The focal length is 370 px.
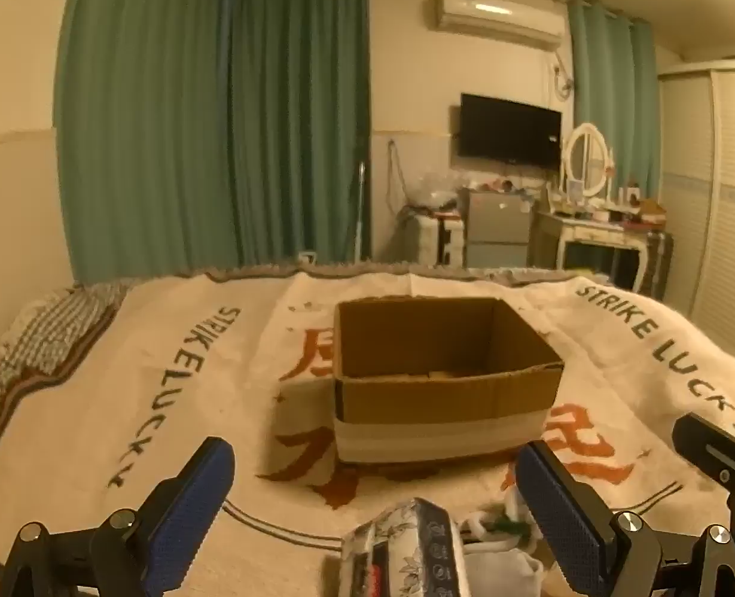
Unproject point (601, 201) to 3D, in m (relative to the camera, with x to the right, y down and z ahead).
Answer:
(1.626, -0.731, 2.162)

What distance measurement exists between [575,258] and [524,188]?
1.895 ft

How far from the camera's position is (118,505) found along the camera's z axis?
22.3 centimetres

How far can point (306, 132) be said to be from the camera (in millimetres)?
2227

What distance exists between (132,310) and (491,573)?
76.0 centimetres

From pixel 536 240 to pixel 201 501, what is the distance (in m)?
2.501

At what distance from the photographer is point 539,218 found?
2.240 meters

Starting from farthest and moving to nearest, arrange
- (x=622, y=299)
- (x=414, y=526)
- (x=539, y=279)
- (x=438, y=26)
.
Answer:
(x=438, y=26) → (x=539, y=279) → (x=622, y=299) → (x=414, y=526)

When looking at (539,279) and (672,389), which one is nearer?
(672,389)

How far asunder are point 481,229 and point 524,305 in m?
1.424

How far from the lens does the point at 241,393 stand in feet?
1.464

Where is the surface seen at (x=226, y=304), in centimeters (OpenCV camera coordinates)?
(-27.6, 0.8, 68.9)

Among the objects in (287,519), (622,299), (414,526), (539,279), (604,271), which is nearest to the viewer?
(414,526)

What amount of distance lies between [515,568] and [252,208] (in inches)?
96.68

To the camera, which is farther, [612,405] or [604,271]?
[604,271]

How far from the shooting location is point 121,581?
43mm

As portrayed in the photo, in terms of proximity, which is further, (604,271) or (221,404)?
(604,271)

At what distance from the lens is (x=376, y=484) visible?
0.319 m

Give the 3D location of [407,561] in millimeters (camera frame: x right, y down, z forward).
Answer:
(22, 146, 168)

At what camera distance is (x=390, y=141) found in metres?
2.227

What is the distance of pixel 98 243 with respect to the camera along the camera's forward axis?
0.988 meters

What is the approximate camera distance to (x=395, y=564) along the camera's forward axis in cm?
16.9

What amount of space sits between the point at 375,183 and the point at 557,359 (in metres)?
2.155
